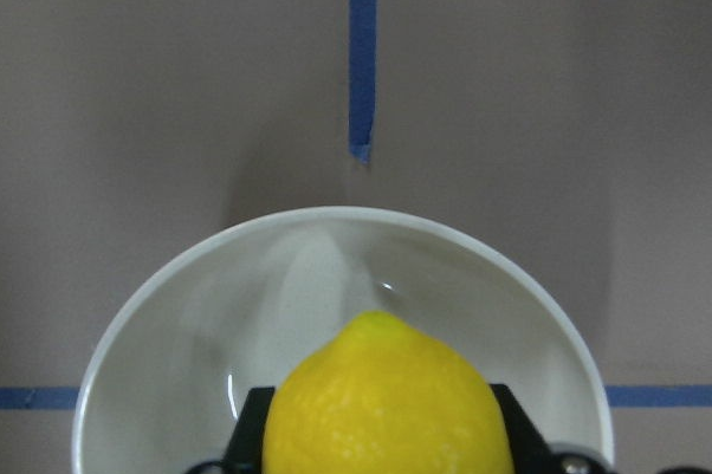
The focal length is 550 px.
[request] gripper axis vs the bowl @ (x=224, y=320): inside 1 inch? (yes/no)
[reply] No
[request] After going 4.1 inches forward, am I still short of the bowl? (yes/no)
[reply] No
